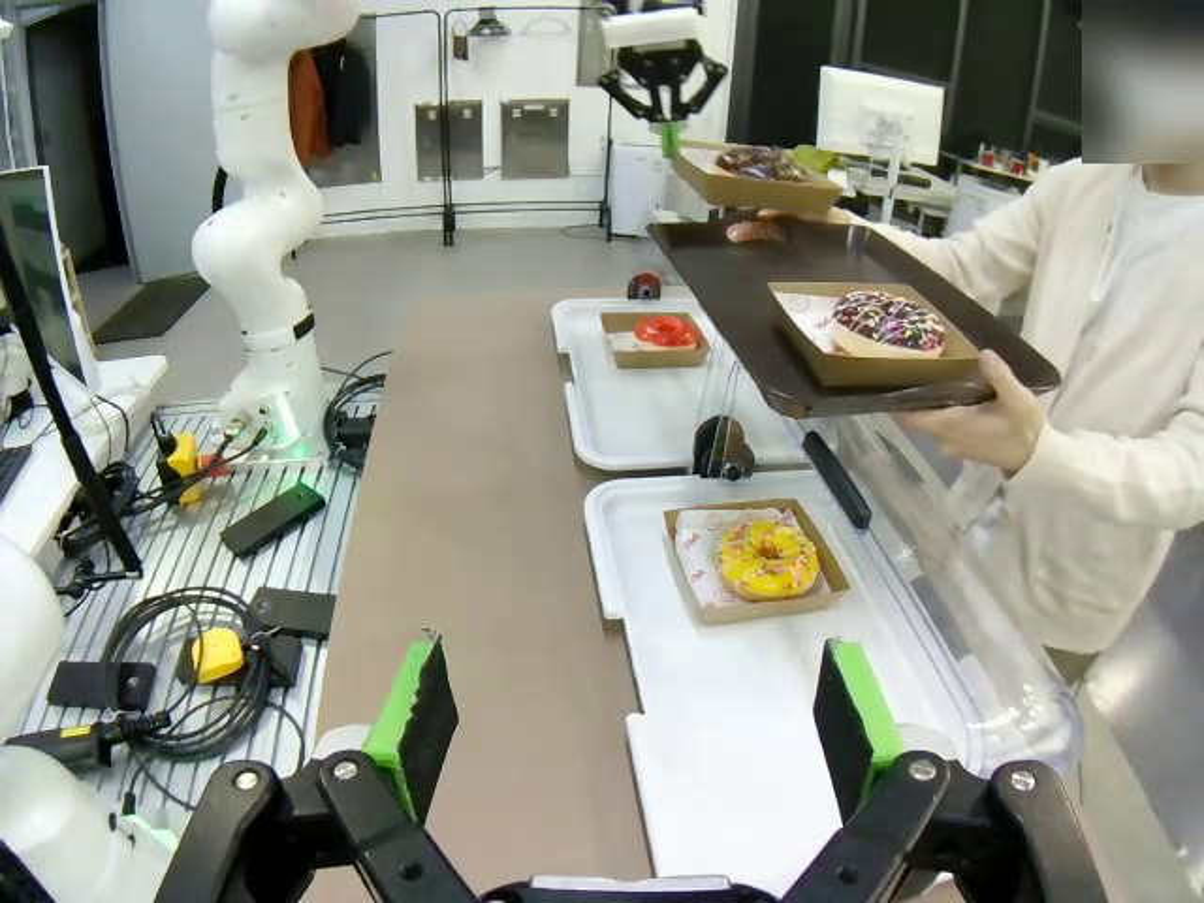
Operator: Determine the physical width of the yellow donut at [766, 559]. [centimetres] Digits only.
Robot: 8.9
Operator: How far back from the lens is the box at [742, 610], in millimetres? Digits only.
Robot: 575
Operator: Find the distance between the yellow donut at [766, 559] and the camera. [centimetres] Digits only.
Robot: 60.5
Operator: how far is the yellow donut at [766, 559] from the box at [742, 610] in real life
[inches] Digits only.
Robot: 2.3
